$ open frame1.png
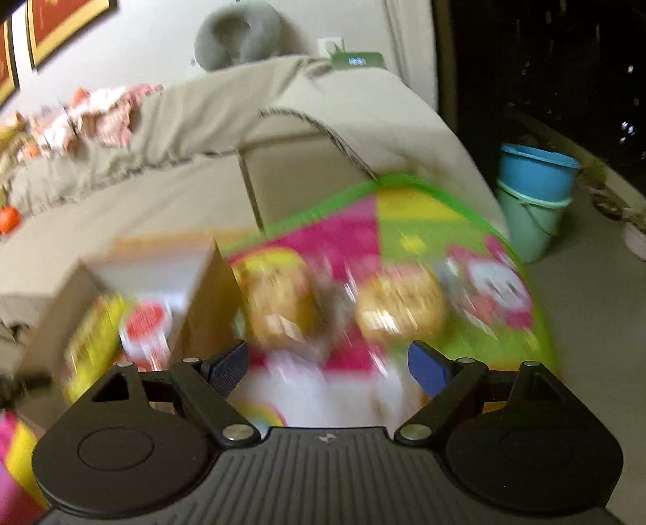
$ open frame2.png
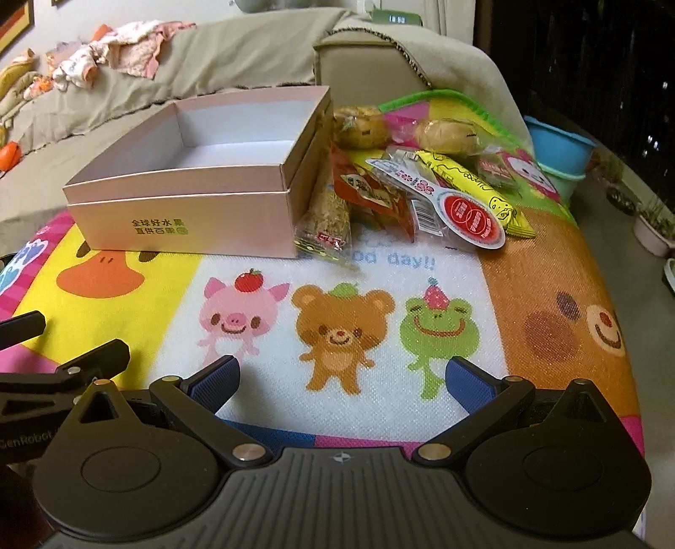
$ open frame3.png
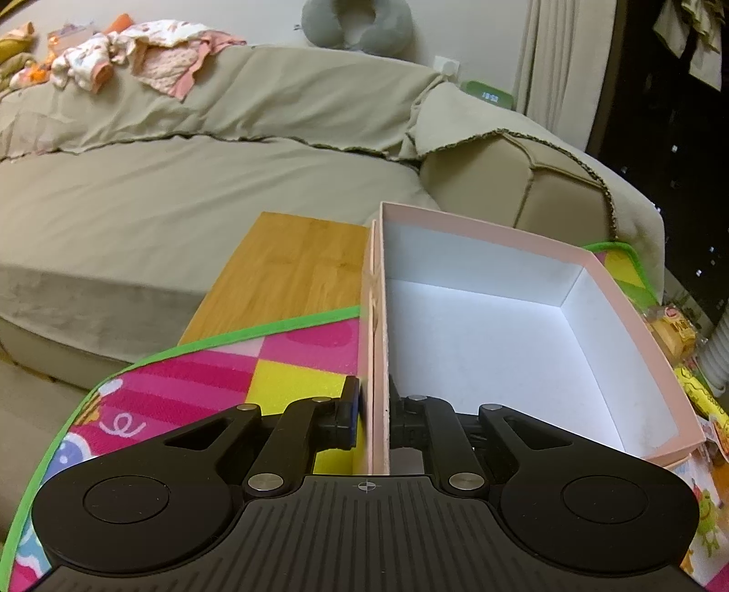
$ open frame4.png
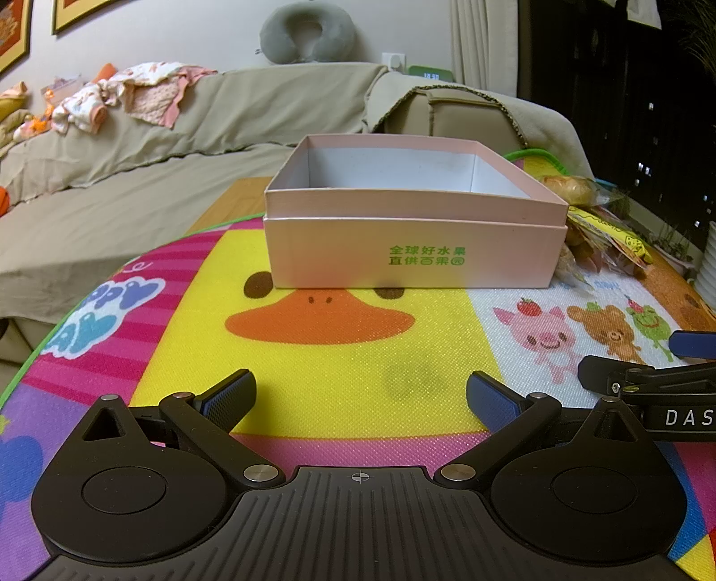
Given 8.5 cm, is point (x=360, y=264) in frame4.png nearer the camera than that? no
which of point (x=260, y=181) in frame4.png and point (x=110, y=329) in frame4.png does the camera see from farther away point (x=260, y=181) in frame4.png
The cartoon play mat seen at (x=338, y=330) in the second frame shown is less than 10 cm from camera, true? no
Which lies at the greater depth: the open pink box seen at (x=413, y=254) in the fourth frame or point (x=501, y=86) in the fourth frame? point (x=501, y=86) in the fourth frame
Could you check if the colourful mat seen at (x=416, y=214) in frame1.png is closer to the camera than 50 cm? yes
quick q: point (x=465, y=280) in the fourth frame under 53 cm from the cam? yes
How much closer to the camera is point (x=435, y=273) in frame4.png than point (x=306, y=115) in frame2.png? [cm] 7.7 cm
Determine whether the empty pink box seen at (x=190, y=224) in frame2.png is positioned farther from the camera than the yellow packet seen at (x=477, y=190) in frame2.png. no
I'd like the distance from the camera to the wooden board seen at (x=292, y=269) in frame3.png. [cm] approx. 27.8 cm
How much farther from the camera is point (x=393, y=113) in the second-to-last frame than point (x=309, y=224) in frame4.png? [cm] 58.5 cm
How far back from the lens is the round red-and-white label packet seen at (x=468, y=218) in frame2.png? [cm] approx. 20.0 cm
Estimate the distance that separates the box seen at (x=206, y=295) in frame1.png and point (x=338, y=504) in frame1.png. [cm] approx. 19.9 cm
